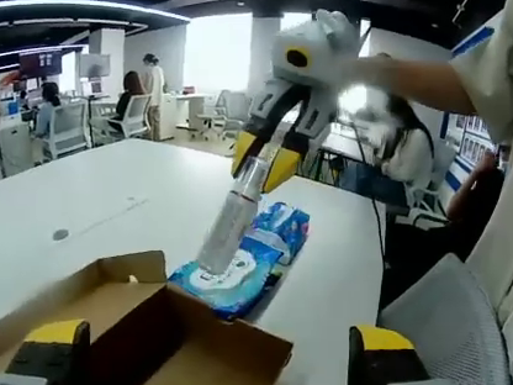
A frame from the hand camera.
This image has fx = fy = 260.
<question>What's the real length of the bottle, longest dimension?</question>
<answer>~12.4 cm</answer>
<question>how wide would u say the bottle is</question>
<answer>~3.1 cm</answer>
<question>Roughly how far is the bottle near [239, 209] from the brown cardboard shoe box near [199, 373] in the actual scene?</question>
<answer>~20.0 cm</answer>
